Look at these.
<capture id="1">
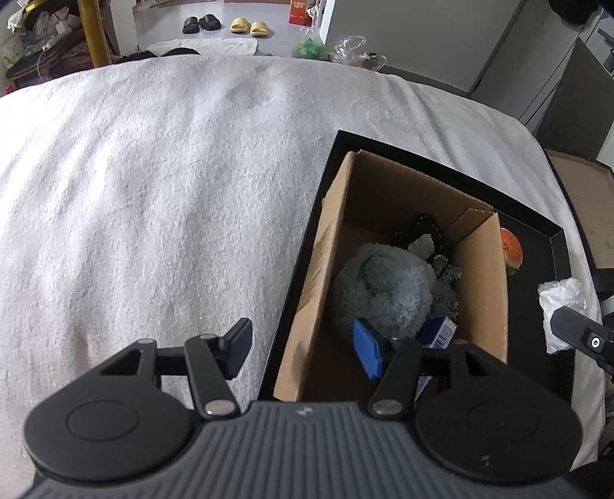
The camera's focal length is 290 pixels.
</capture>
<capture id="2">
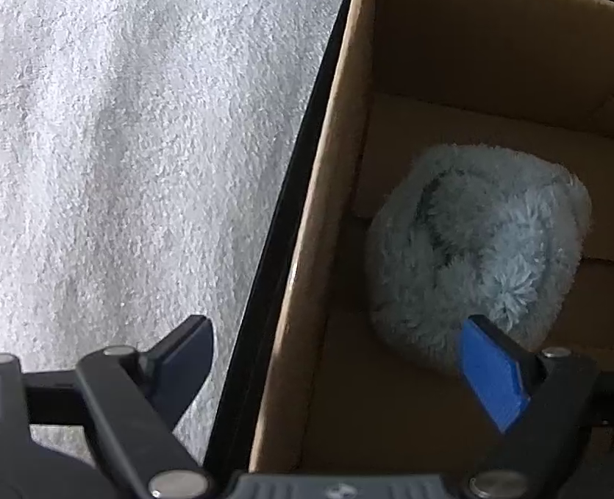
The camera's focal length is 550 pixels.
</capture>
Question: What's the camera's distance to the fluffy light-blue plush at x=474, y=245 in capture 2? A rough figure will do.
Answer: Along the camera's viewing axis, the fluffy light-blue plush at x=474, y=245 in capture 2 is 17 cm out.

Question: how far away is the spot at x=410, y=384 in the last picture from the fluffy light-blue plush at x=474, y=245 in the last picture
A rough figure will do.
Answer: The distance separating the fluffy light-blue plush at x=474, y=245 in the last picture and the spot at x=410, y=384 in the last picture is roughly 8 cm.

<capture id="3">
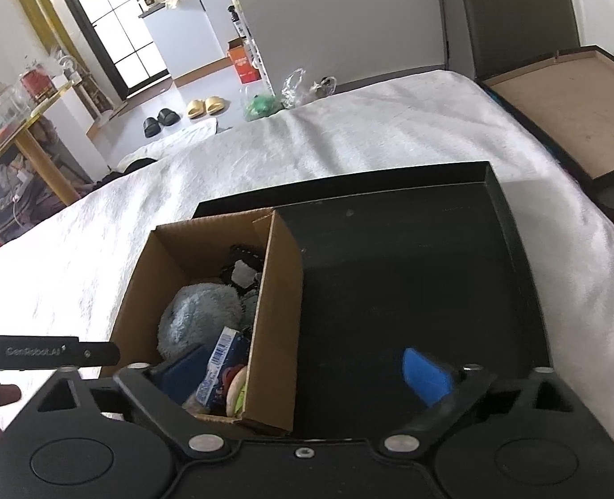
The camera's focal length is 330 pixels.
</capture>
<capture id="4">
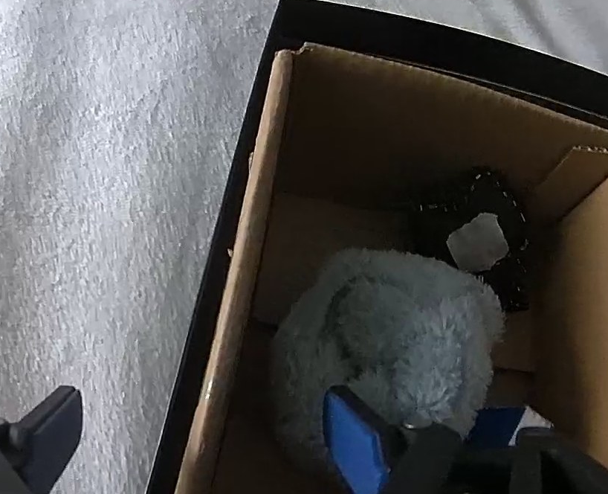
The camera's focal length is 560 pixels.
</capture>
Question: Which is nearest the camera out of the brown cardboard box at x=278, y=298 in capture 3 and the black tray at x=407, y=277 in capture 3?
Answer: Of the black tray at x=407, y=277 in capture 3 and the brown cardboard box at x=278, y=298 in capture 3, the one nearer the lens is the brown cardboard box.

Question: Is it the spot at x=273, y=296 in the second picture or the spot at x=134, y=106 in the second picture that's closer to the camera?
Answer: Of the spot at x=273, y=296 in the second picture and the spot at x=134, y=106 in the second picture, the shallower in depth is the spot at x=273, y=296 in the second picture.

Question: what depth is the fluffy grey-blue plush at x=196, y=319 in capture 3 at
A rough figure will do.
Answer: The estimated depth of the fluffy grey-blue plush at x=196, y=319 in capture 3 from the camera is 28 cm.

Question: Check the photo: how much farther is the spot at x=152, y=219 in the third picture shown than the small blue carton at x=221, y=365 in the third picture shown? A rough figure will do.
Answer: With the small blue carton at x=221, y=365 in the third picture shown set to zero depth, the spot at x=152, y=219 in the third picture shown sits at 29 cm.

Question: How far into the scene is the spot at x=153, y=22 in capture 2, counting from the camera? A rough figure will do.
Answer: From the look of it, the spot at x=153, y=22 in capture 2 is 31 cm from the camera.

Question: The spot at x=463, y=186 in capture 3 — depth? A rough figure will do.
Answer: Looking through the camera, the spot at x=463, y=186 in capture 3 is about 39 cm away.

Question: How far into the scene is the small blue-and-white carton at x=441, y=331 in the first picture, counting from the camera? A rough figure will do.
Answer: The distance from the camera to the small blue-and-white carton at x=441, y=331 in the first picture is 19 cm.

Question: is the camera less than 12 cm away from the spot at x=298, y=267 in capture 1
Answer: No.

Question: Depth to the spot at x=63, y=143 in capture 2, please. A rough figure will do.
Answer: The spot at x=63, y=143 in capture 2 has a depth from the camera of 29 cm.

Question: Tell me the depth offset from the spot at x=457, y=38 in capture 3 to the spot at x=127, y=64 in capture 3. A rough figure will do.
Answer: The depth of the spot at x=127, y=64 in capture 3 exceeds that of the spot at x=457, y=38 in capture 3 by 126 cm.

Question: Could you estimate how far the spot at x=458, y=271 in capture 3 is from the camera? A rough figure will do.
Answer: The picture puts the spot at x=458, y=271 in capture 3 at a depth of 32 cm.

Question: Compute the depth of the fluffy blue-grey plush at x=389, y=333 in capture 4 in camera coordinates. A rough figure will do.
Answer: The fluffy blue-grey plush at x=389, y=333 in capture 4 lies at roughly 18 cm from the camera.

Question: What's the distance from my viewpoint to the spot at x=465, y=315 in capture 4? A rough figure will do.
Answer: The camera's distance to the spot at x=465, y=315 in capture 4 comes out to 18 cm.

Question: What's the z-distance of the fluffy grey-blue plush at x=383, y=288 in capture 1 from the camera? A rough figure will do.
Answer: The fluffy grey-blue plush at x=383, y=288 in capture 1 sits 20 cm from the camera.

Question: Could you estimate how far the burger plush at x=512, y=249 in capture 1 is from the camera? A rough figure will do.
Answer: The depth at the burger plush at x=512, y=249 in capture 1 is 29 cm.

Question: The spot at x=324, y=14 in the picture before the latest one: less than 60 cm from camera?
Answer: No.

